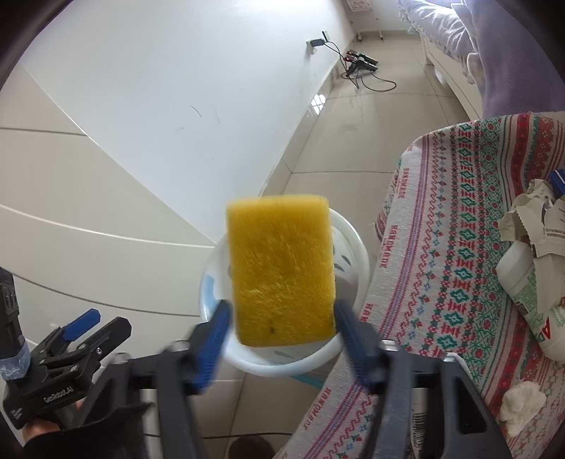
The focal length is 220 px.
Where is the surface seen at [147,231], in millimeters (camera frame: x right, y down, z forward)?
(-194, -20, 271)

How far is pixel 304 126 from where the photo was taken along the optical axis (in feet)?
2.63

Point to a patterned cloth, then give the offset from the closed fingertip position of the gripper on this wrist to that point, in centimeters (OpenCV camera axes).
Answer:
(459, 247), offset (14.1, -3.5, 0.6)

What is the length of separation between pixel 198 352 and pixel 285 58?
3.153ft

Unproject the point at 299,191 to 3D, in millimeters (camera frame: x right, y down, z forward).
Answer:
(55, -173, 694)

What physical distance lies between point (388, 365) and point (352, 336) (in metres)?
0.02

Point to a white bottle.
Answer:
(529, 293)

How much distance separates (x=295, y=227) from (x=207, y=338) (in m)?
0.07

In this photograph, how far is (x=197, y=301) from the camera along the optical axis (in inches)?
14.10

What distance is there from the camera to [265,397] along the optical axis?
0.43 m

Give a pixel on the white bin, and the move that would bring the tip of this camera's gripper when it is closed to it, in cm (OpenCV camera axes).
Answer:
[353, 247], offset (6.5, -3.5, 6.9)

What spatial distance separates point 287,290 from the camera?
11.2 cm

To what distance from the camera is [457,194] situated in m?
0.15

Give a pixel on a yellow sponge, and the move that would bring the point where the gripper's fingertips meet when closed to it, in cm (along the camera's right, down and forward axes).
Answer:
(280, 270), offset (-0.2, -2.4, -1.7)

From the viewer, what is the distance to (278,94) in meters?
0.63

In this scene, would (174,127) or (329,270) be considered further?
(174,127)

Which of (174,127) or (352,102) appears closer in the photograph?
(174,127)

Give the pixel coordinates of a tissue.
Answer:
[522, 406]

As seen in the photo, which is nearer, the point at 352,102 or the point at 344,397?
the point at 344,397

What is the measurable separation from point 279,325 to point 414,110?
100.4 centimetres

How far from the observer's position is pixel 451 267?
0.433 ft

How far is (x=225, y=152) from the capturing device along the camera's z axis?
0.51 m
